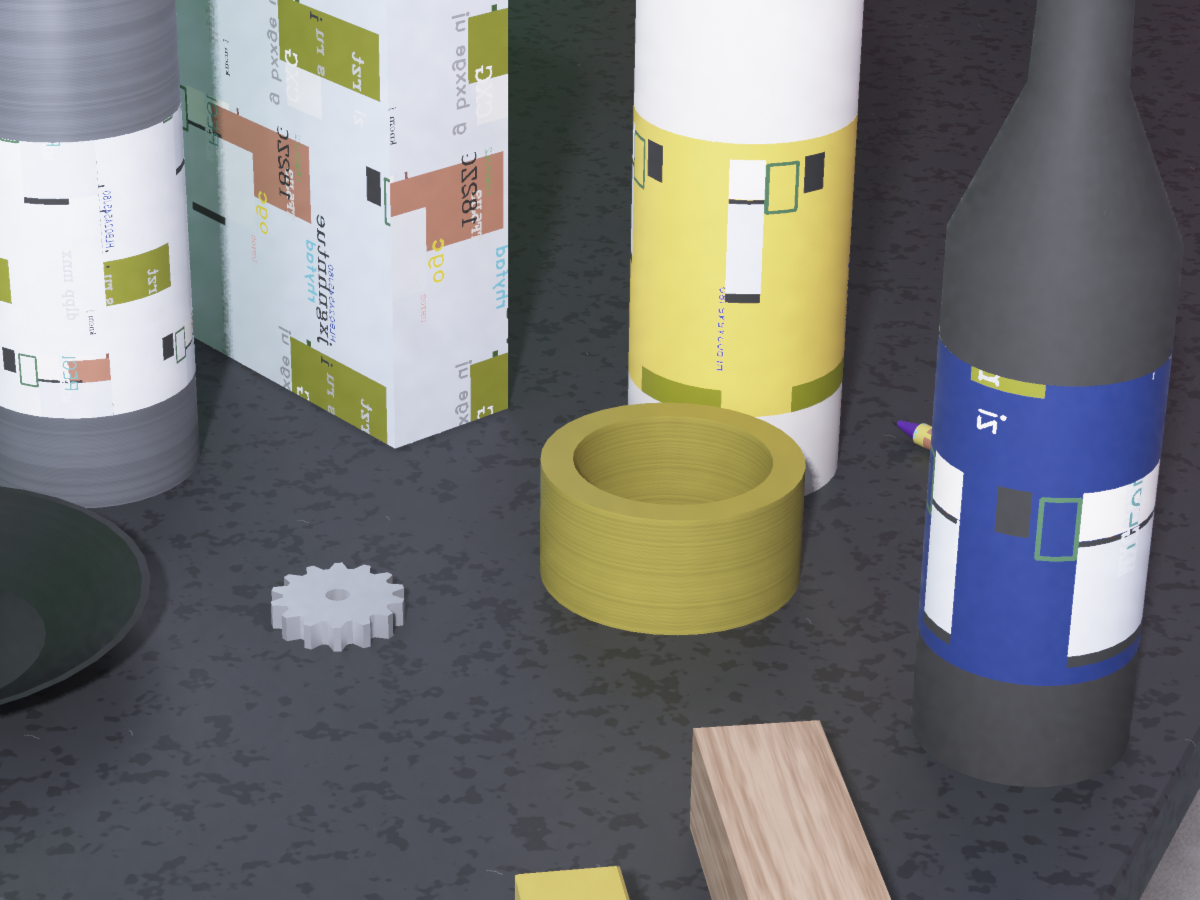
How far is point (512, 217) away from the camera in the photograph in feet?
4.699

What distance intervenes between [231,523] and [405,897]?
0.876 feet

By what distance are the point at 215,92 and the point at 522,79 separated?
1.393 ft

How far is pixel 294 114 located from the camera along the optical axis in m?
1.179

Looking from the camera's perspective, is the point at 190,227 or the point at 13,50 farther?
the point at 190,227

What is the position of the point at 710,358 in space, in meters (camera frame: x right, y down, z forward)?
(0.044, -0.036, 1.125)

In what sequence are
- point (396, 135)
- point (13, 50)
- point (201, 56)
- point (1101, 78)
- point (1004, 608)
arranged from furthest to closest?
point (201, 56)
point (396, 135)
point (13, 50)
point (1004, 608)
point (1101, 78)

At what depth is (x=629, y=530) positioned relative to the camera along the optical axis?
104.2 centimetres

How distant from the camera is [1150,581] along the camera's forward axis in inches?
43.33

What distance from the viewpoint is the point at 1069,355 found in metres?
0.898

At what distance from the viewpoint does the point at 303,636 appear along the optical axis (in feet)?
3.447

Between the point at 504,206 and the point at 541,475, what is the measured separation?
157 mm

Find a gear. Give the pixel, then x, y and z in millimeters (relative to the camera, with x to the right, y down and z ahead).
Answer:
[337, 606], at (-97, 58, 1054)

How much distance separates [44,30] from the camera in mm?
1055

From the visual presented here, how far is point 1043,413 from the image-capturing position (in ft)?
2.978

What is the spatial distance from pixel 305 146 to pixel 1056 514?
1.312 ft

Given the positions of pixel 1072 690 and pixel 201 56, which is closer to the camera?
pixel 1072 690

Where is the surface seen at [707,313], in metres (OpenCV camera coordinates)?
(0.042, -0.053, 1.117)
